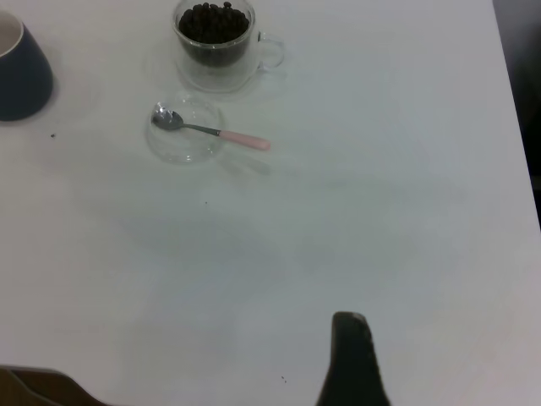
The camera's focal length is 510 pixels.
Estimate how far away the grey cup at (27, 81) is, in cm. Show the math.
Real span ≈ 9.4 cm
Edges: (27, 29), (27, 117)
Apparent span = 117 − 29 = 88 px
Distance from the camera = focal length × real span / apparent span = 510 × 9.4 / 88 = 54.5 cm
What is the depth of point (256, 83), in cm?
59.9
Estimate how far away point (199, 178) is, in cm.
53.3
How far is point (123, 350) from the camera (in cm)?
44.7
